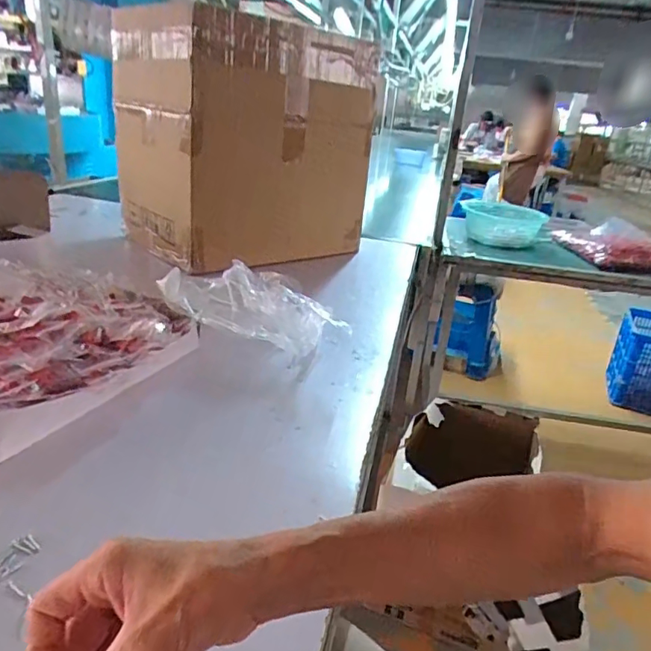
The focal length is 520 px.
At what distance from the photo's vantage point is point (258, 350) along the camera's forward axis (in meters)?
0.79

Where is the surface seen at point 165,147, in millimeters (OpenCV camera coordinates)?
(-344, -383, 1132)

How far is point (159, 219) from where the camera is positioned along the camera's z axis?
1.23m

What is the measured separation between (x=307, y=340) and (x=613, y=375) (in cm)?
229.6

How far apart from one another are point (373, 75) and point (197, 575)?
4.491 feet

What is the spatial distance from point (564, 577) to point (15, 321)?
23.01 inches

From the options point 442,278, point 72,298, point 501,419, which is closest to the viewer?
point 72,298

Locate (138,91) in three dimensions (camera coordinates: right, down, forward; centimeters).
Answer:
(-41.7, -52.3, 118.0)

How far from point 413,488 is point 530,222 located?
3.652ft

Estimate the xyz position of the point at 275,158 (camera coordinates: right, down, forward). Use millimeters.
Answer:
(-131, -442, 1388)

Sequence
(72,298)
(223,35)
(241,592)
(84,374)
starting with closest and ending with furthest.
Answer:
(241,592) → (84,374) → (72,298) → (223,35)

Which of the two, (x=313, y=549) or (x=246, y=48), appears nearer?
(x=313, y=549)

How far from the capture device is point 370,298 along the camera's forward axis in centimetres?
117.6

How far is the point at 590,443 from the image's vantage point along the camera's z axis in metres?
2.09

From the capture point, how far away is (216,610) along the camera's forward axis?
0.878 feet

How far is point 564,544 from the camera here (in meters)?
0.33

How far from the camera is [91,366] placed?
0.60m

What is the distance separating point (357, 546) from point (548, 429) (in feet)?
6.60

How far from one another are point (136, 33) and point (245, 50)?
267mm

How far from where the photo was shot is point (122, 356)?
2.047 feet

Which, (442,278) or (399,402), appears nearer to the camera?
(442,278)

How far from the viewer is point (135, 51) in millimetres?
1211

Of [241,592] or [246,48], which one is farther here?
[246,48]
